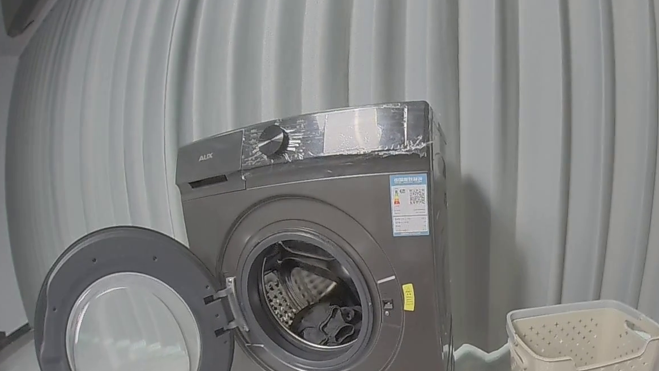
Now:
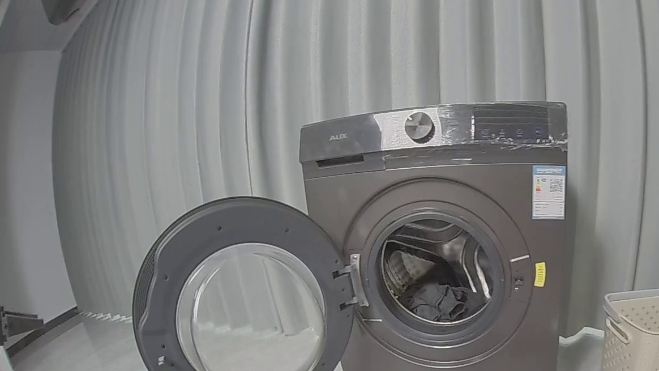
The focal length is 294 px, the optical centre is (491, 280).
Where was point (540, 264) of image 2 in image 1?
[408, 286]
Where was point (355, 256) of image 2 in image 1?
[230, 279]
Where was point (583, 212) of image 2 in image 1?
[498, 221]
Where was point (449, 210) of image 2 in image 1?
[310, 229]
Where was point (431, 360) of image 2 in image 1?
out of view
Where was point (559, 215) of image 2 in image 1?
[423, 230]
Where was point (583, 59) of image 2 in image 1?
[497, 57]
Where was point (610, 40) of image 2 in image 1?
[529, 36]
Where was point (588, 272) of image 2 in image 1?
[509, 284]
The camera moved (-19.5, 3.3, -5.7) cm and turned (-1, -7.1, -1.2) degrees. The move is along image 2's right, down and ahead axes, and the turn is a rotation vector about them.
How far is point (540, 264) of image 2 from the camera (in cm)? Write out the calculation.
Match in image 1: (408, 286)
Lens distortion: small
Without the rotation = (408, 286) rotated by (1, 7.1, 1.2) degrees = (446, 279)
Shift in x = 446 - 540 = -94 px
Pixels from centre = 446 - 491 = -45 px
Depth = (focal length * move right - pixels from centre * move ahead) / shift = (294 * (-19.5) - (-45) * (-5.7)) / (-94) = (-5733 - 256.5) / (-94) = -5989.5 / (-94) = 63.7 cm
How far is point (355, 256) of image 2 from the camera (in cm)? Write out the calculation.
Match in image 1: (230, 279)
Lens distortion: too large to triangulate
Depth by eye ≈ 64.6 cm
